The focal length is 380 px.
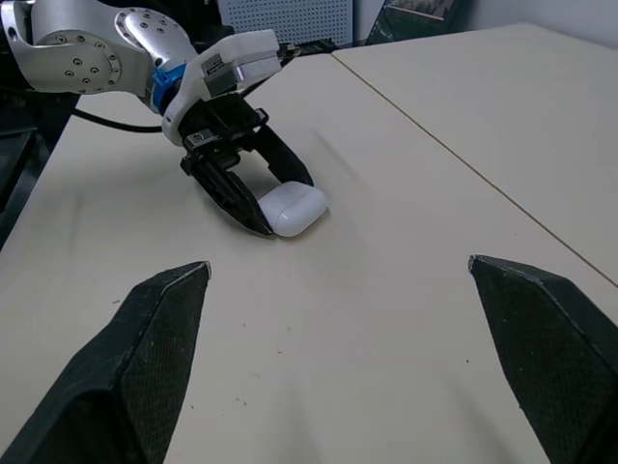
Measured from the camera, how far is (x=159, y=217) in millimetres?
317

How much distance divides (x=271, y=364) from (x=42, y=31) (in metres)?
0.276

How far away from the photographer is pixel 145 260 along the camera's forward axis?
280 mm

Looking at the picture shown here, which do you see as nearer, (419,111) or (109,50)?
(109,50)

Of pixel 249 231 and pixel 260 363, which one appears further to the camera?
pixel 249 231

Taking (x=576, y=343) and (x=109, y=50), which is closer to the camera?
(x=576, y=343)

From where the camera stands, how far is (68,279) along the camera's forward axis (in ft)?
0.895

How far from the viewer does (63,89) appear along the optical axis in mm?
289

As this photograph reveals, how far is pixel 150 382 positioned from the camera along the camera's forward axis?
0.213 feet

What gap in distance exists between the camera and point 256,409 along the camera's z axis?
0.188 metres

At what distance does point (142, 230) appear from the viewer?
0.306 meters

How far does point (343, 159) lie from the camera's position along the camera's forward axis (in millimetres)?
367

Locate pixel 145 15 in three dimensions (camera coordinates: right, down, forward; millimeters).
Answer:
(-133, -174, 300)

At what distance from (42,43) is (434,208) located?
1.029 ft

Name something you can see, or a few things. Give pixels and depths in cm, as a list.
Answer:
- case (294, 208): 28.3 cm

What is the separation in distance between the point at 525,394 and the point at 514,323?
1.5 cm

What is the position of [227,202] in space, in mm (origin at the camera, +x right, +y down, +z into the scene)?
(-62, -22, 282)

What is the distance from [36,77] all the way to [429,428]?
34.4 centimetres
